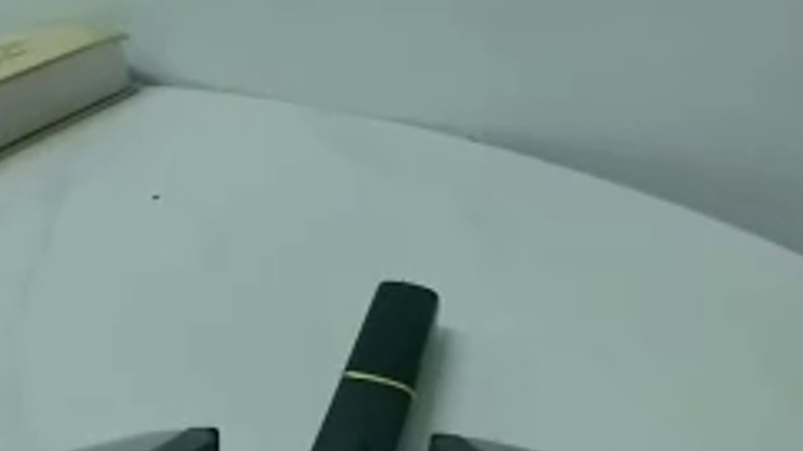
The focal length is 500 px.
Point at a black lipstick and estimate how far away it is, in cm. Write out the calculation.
Location: (363, 416)
Edge pixels: (328, 403), (405, 423)
Size in the image = sqrt((405 - 328)^2 + (423 - 403)^2) = 80 px
True size: about 1.9 cm
Depth = focal length * true size / size in the image = 500 * 1.9 / 80 = 11.9 cm
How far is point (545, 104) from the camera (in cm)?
24.3
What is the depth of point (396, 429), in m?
0.12
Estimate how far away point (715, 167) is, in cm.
21.5
